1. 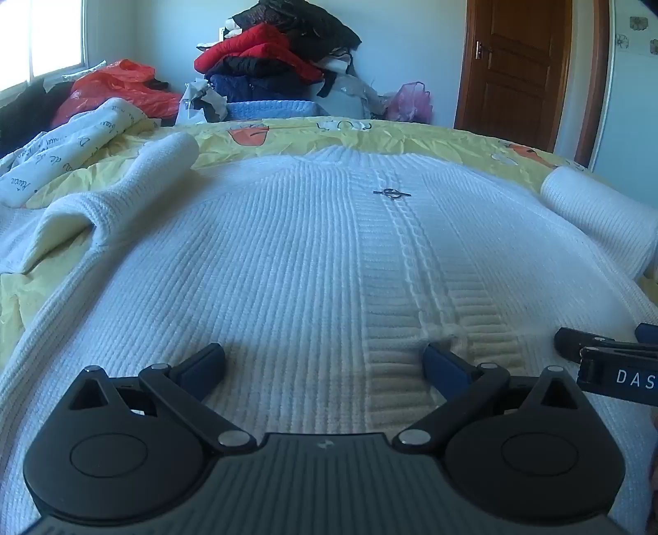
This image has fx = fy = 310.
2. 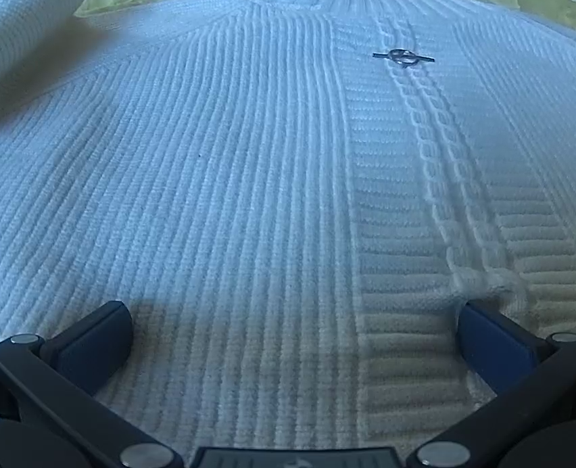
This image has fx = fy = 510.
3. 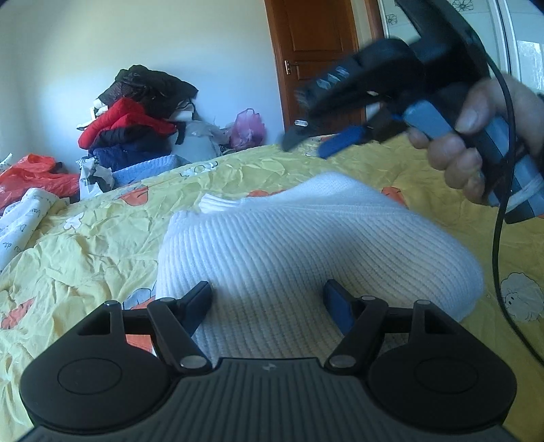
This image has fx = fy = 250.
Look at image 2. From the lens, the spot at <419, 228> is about 17.9 cm away.
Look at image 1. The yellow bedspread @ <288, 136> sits 43.6 cm from the camera.
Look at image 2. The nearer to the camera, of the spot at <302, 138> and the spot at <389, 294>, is the spot at <389, 294>.
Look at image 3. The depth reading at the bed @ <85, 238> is 38.7 cm.
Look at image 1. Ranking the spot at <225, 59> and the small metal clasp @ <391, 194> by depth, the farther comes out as the spot at <225, 59>.
